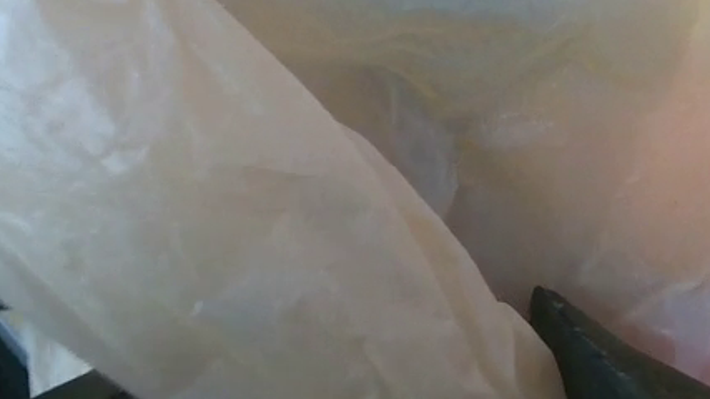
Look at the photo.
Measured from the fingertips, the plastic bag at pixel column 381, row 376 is 6 cm away.
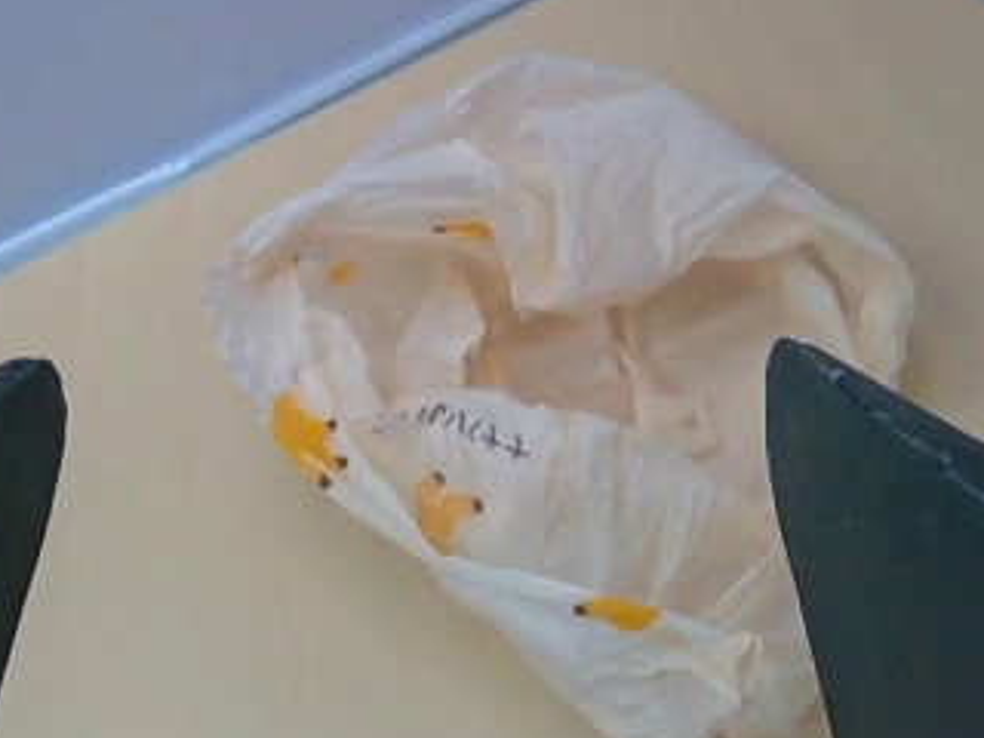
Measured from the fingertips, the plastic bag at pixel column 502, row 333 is 43 cm away.
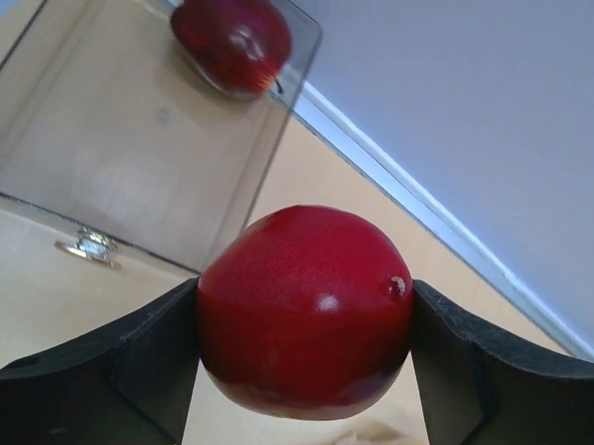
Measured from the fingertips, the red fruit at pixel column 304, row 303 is 4 cm away.
